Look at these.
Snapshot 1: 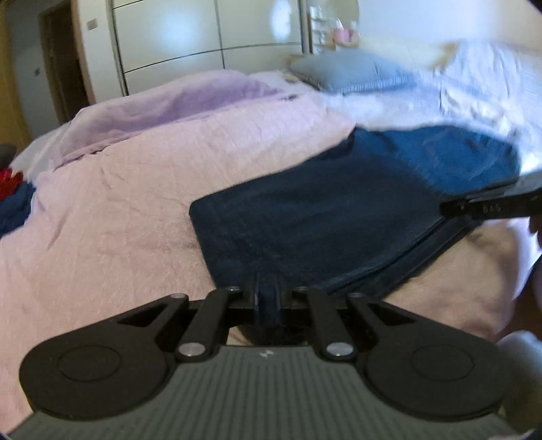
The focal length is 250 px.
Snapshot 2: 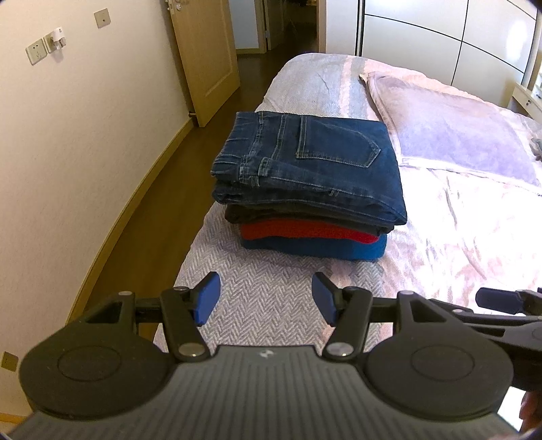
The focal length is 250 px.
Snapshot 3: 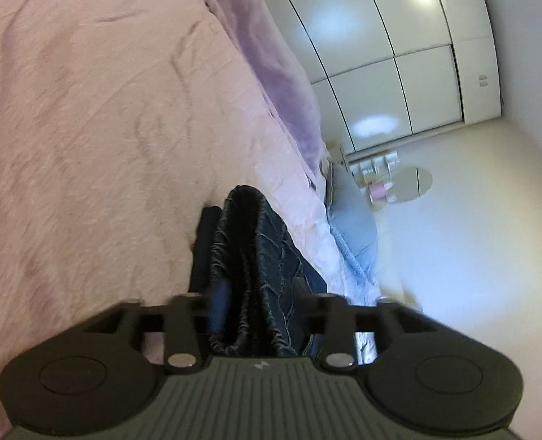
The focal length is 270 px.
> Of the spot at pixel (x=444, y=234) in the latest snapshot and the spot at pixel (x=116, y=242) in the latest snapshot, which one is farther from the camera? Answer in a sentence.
The farther one is the spot at pixel (x=444, y=234) in the latest snapshot.
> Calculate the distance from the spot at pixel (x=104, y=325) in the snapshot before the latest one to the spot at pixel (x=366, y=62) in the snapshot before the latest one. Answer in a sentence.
I get 1.306 metres.
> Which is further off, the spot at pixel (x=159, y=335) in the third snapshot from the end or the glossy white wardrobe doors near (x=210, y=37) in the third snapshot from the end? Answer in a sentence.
I'd go with the glossy white wardrobe doors near (x=210, y=37) in the third snapshot from the end.
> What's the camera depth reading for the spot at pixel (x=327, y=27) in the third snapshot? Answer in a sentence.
It's 1.656 metres away.
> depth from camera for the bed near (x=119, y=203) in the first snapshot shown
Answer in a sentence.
It's 0.312 metres away.
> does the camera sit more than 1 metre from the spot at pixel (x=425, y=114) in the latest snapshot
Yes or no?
yes
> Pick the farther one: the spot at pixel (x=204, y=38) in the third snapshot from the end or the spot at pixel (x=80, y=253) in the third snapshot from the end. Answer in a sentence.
The spot at pixel (x=204, y=38) in the third snapshot from the end is the farther one.
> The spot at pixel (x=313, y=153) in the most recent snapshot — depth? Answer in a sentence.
I'd say 0.790 metres.
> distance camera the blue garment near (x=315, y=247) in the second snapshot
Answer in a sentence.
It's 0.433 metres away.
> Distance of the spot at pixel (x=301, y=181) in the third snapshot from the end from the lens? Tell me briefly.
Looks like 0.270 metres.
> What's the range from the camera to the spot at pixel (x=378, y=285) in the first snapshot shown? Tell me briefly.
Depth: 0.164 metres.
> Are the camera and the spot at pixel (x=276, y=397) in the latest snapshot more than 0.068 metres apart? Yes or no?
no
